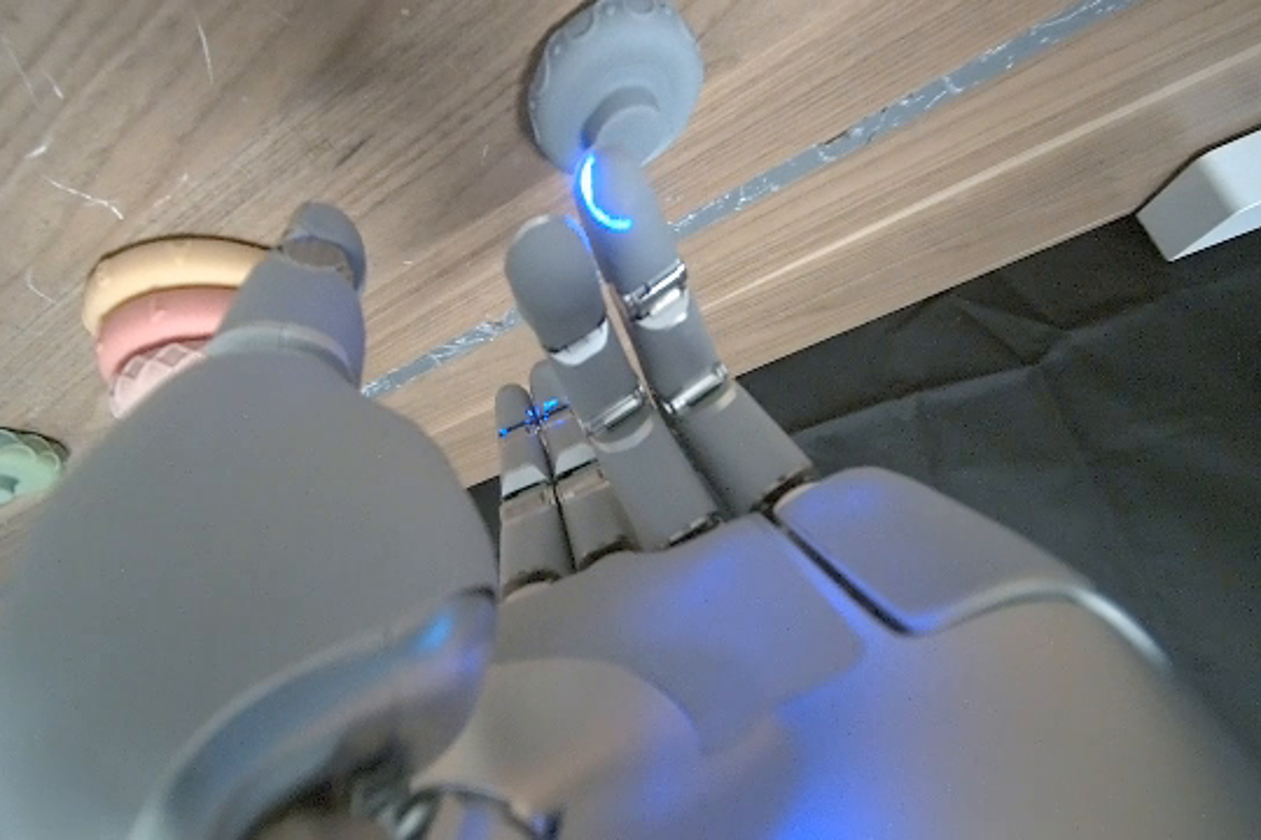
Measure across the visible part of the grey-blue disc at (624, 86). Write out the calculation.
Actual size: about 5.9 cm
Opposite edges: (524, 86), (701, 86)
Apparent size = 701 - 524 = 177 px
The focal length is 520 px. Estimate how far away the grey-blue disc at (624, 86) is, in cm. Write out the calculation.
Depth = focal length * actual size / apparent size = 520 * 5.9 / 177 = 17.3 cm
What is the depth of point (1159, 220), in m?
0.383
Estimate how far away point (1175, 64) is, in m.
0.254
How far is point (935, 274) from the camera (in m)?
0.401
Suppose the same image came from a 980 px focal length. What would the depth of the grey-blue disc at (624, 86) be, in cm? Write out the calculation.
Depth = focal length * actual size / apparent size = 980 * 5.9 / 177 = 32.7 cm
